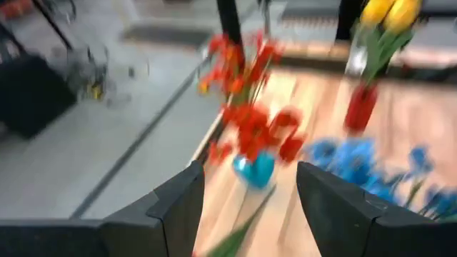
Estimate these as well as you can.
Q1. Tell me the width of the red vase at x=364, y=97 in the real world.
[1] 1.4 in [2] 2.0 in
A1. 2

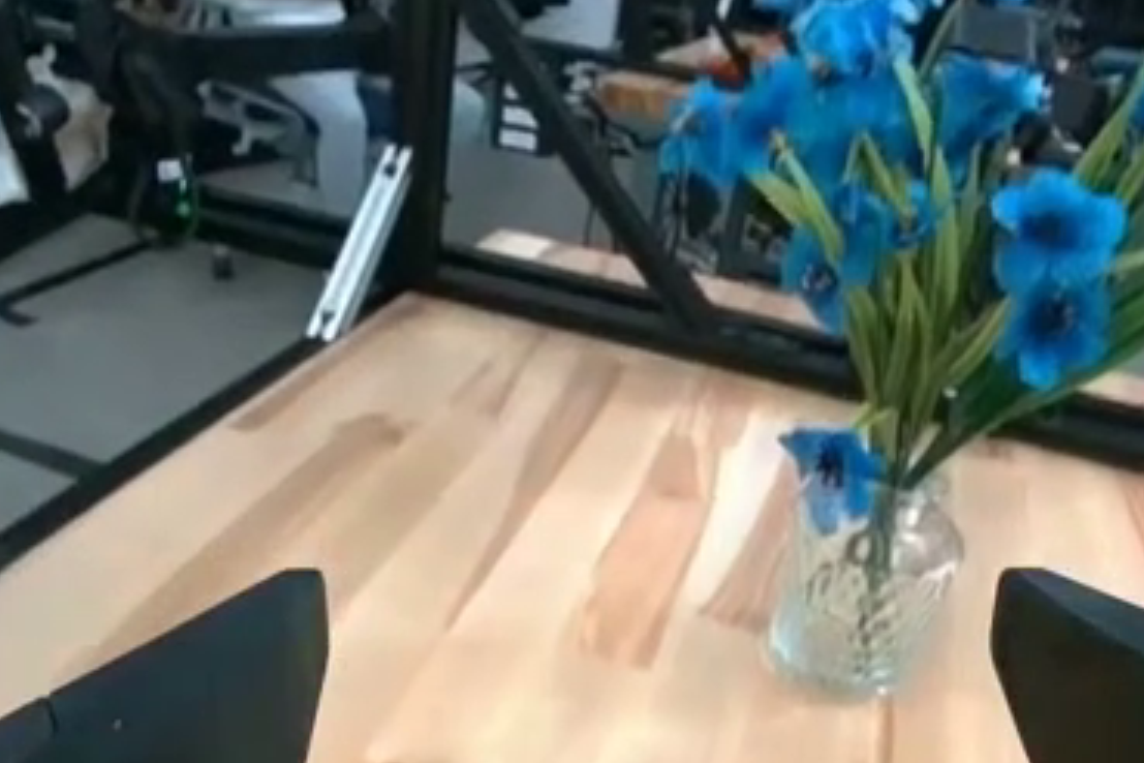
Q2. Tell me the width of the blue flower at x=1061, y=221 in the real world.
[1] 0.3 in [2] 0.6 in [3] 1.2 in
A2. 3

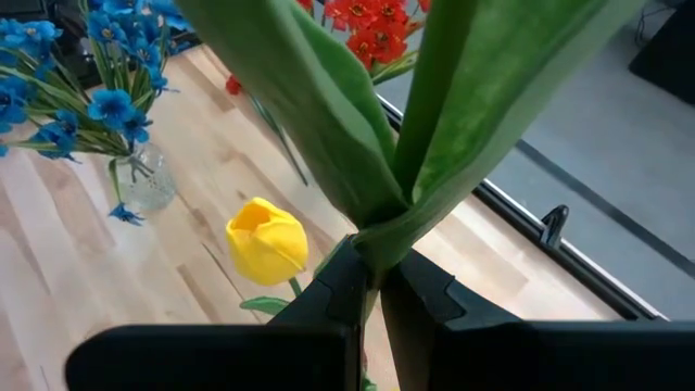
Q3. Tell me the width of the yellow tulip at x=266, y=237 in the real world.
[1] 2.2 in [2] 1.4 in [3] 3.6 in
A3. 2

